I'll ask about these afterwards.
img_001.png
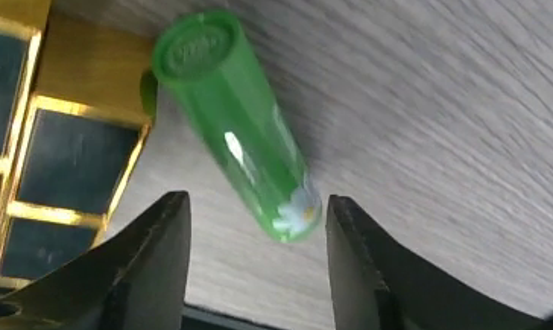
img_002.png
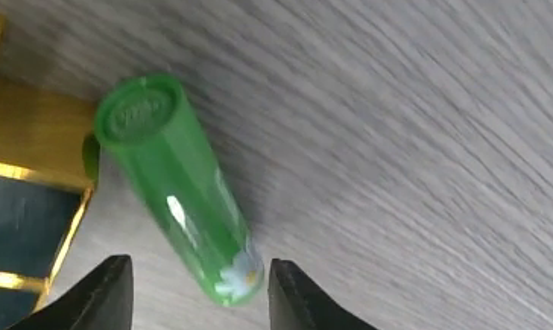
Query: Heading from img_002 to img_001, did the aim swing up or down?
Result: down
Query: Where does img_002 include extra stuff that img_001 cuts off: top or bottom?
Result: top
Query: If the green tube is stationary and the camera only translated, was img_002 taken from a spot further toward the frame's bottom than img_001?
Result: no
